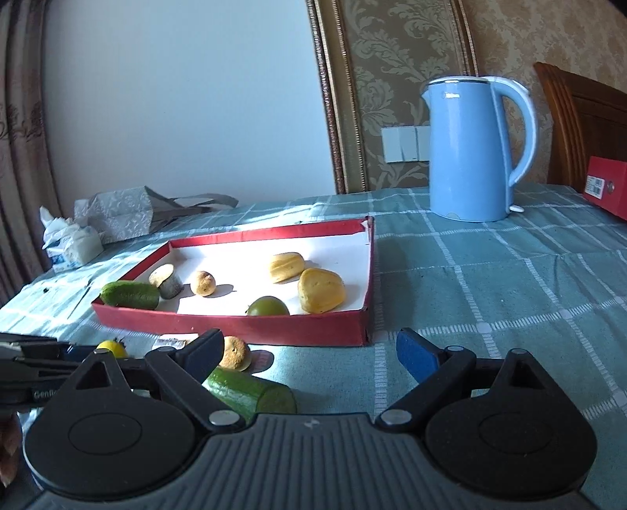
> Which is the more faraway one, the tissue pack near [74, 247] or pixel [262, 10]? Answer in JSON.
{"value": "pixel [262, 10]"}
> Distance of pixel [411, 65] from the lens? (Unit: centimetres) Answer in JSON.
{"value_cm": 58.1}
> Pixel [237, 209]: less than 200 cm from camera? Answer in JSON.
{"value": true}
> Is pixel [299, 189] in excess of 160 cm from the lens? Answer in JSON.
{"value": false}
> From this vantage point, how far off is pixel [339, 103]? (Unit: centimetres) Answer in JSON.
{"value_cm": 64.2}
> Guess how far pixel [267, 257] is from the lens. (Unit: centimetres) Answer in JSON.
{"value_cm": 38.5}
